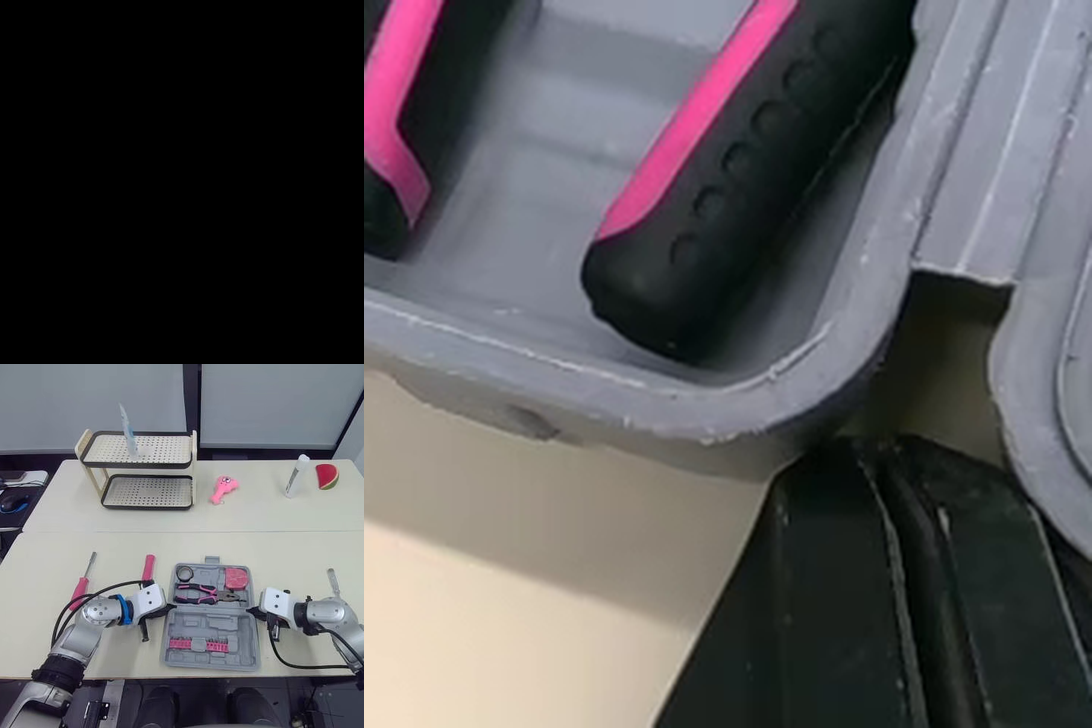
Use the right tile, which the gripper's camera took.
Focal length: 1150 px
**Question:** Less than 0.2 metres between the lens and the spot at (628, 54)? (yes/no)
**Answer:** Yes

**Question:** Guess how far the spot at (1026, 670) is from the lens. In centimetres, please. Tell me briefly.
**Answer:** The spot at (1026, 670) sits 6.4 centimetres from the camera.

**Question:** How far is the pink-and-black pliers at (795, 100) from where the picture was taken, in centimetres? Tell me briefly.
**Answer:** The z-distance from the camera to the pink-and-black pliers at (795, 100) is 9.5 centimetres.

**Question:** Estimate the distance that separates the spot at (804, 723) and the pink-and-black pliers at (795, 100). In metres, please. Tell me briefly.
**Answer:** Between the spot at (804, 723) and the pink-and-black pliers at (795, 100), the distance is 0.053 metres.

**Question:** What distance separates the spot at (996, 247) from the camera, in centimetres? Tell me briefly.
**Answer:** From the lens, the spot at (996, 247) is about 8.0 centimetres away.

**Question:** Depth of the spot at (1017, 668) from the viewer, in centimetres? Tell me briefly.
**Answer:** Seen from the camera, the spot at (1017, 668) lies at a depth of 6.3 centimetres.

